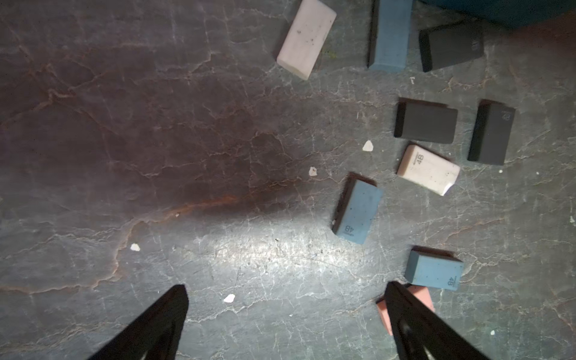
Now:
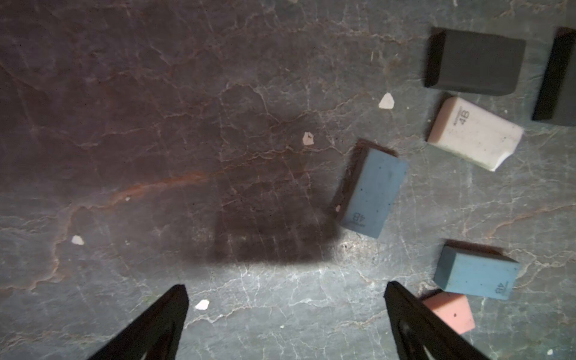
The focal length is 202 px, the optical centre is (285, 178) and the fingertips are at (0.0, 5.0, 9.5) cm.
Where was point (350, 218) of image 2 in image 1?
[343, 229]
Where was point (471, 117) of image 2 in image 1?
[425, 159]
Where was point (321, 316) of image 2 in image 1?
[320, 306]
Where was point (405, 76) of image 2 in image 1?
[380, 129]
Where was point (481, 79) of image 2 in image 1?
[431, 132]
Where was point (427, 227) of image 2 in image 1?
[398, 236]
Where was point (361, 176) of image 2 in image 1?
[350, 199]
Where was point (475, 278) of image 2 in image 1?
[433, 274]
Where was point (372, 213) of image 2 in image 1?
[358, 225]
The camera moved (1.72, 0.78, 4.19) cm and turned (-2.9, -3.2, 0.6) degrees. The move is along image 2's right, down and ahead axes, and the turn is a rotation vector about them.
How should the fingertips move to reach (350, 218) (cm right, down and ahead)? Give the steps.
In image 1: (343, 229)
Lens distortion: small
With the camera's turn undone = (343, 229) rotated by (2.9, 3.2, -0.6) degrees = (355, 218)
Disparity in x = 355 - 350 = 5 px, too small to triangulate
Depth by eye ≈ 11.3 cm
Right of the camera = (x - centre x) · depth / focal length = (350 - 285) · 11.3 / 202 = 3.6 cm
Down from the camera = (y - centre y) · depth / focal length = (218 - 178) · 11.3 / 202 = 2.2 cm
Offset = (right, down, depth) - fingertips = (3.6, 2.2, 11.3) - (0.0, 5.0, 9.5) = (3.6, -2.8, 1.8) cm
If I closed now, would that point be between the fingertips? no
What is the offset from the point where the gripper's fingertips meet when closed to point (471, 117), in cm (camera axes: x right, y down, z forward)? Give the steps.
In image 1: (425, 159)
Lens distortion: small
With the camera's turn undone = (425, 159) rotated by (2.9, 3.2, -0.6) degrees = (443, 146)
Disparity in y = 146 - 117 = 29 px
Pixels from centre = 146 - 178 = -32 px
Depth = (focal length · move down - pixels from centre · move ahead) / disparity = (202 · 0.78 - (-32) · 4.19) / 29 = (157.56 - (-134.08)) / 29 = 291.64 / 29 = 10.1 cm
Right of the camera ≈ 9.3 cm
Down from the camera ≈ -2.9 cm
Offset = (right, down, depth) - fingertips = (9.3, -2.9, 10.1) - (0.0, 5.0, 9.5) = (9.3, -7.9, 0.6) cm
If I closed now, would that point be between the fingertips? no
